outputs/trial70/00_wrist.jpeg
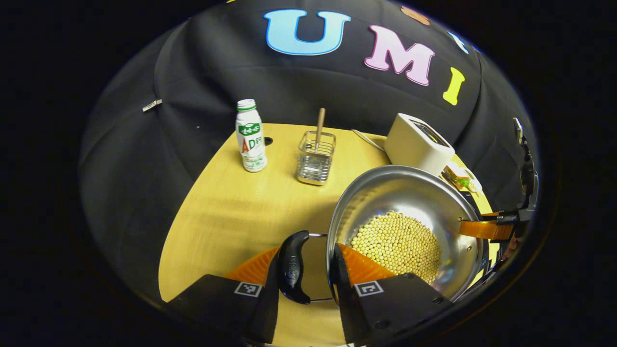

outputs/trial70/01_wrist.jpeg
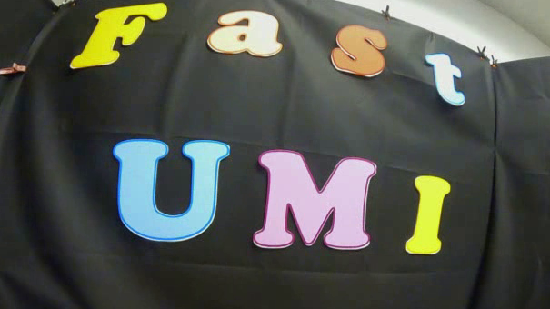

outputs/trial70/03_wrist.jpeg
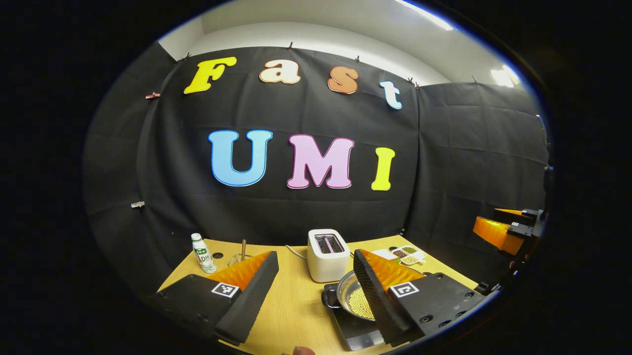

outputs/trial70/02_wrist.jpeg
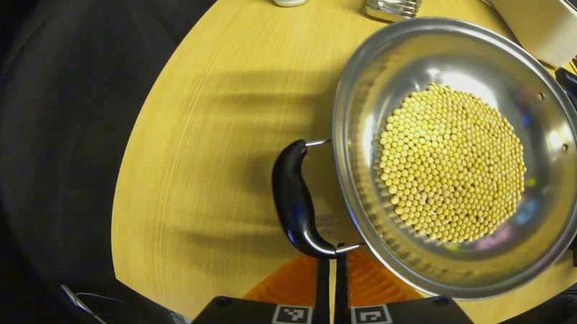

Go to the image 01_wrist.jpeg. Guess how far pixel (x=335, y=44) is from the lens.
98.0 centimeters
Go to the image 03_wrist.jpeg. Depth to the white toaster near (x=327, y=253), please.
44.3 centimeters
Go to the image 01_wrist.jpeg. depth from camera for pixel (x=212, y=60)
89.6 centimeters
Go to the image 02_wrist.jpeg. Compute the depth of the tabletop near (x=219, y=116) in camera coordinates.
22.9 centimeters
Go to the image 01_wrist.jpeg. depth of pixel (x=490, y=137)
100.4 centimeters
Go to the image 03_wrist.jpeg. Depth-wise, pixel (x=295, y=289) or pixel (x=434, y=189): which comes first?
pixel (x=295, y=289)
